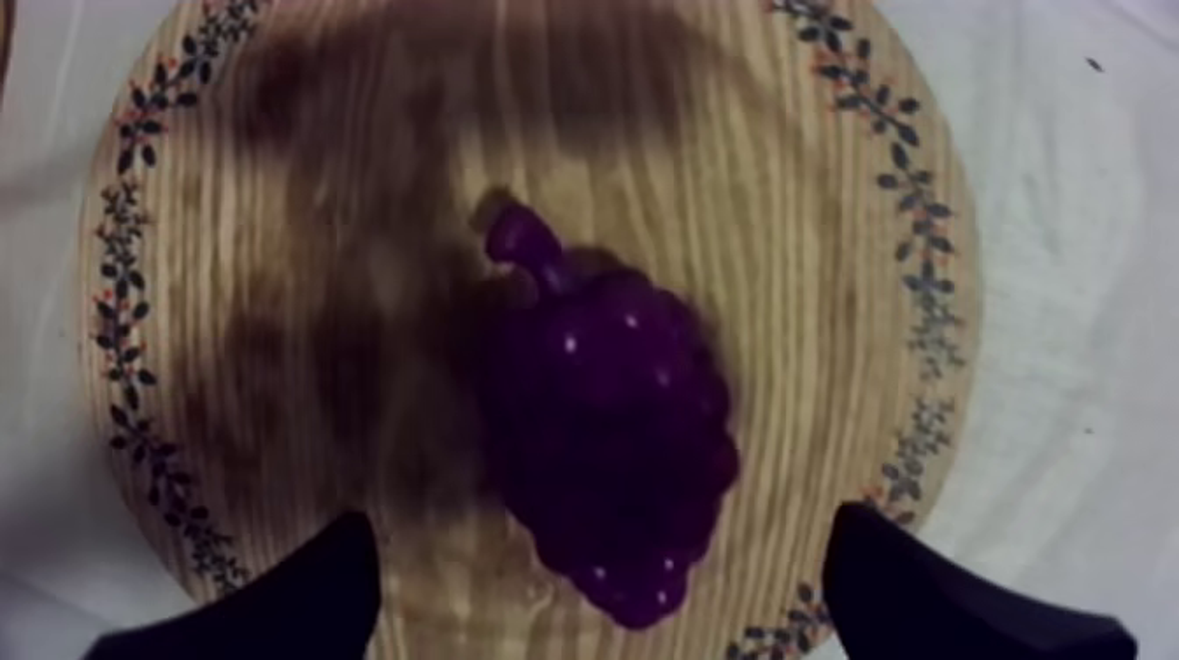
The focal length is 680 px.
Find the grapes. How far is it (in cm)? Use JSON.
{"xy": [606, 429], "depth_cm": 19.2}
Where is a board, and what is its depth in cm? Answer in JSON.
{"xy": [316, 265], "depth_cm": 21.4}
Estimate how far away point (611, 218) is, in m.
0.218
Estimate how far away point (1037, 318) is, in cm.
23.4
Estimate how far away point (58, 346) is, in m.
0.212
